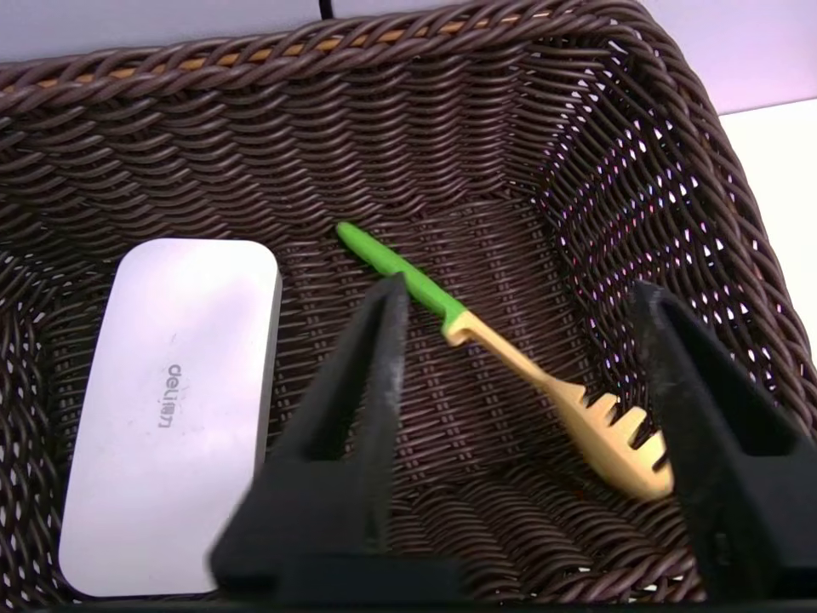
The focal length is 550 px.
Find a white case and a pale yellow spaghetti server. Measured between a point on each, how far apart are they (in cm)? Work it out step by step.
White case: at (177, 394), depth ≈ 19.7 cm
Pale yellow spaghetti server: at (623, 462), depth ≈ 19.3 cm
Gap in the image plane ≈ 16.1 cm
Depth gap = 19.7 - 19.3 = 0.4 cm
Straight-line distance = sqrt(gap in the image plane^2 + depth gap^2) = sqrt(16.1^2 + 0.4^2) = 16.1 cm
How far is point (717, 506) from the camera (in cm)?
8.7
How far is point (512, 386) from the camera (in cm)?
25.0
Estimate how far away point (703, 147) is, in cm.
18.8
